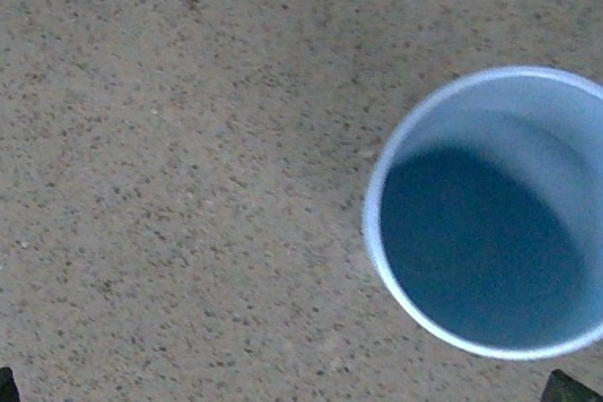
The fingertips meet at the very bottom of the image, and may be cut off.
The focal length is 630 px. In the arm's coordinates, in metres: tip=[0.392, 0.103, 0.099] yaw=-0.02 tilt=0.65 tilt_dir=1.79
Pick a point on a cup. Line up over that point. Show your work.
Cup: at (518, 212)
Spot straight below the gripper: (296, 350)
Gap right in the image ≈ 0.089 m
Gap up in the image ≈ 0.058 m
Image right, in the arm's axes = (cos(yaw), sin(yaw)) = (cos(-0.02), sin(-0.02)) = (1.000, -0.020)
Image up, in the arm's axes = (-sin(yaw), cos(yaw)) = (0.020, 1.000)
Move = gap right * image right + gap up * image up = 0.089 * (1.000, -0.020) + 0.058 * (0.020, 1.000) = (0.090, 0.056) m
New position = tip + move = (0.392, 0.103) + (0.090, 0.056) = (0.482, 0.159) m
Distance to move = sqrt(0.090^2 + 0.056^2) = 0.106 m
Already lined up (within 0.02 m)? 0.106 >= 0.02, so no
